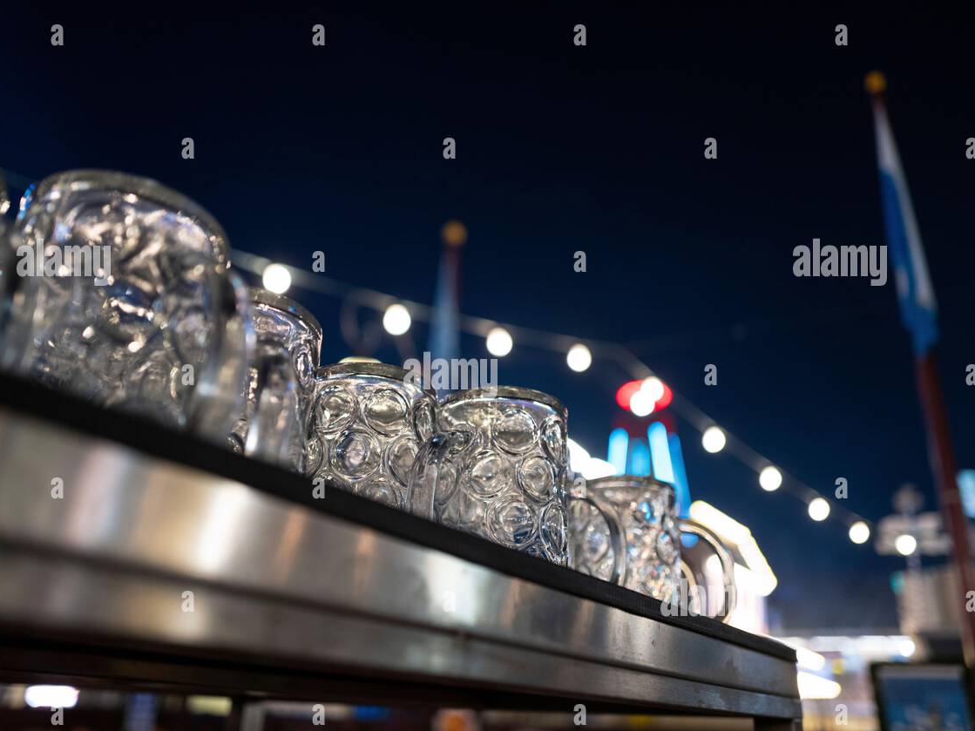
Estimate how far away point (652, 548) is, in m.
0.97
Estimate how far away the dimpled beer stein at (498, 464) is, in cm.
77.1
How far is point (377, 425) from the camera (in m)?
0.73
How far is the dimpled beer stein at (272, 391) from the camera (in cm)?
44.3
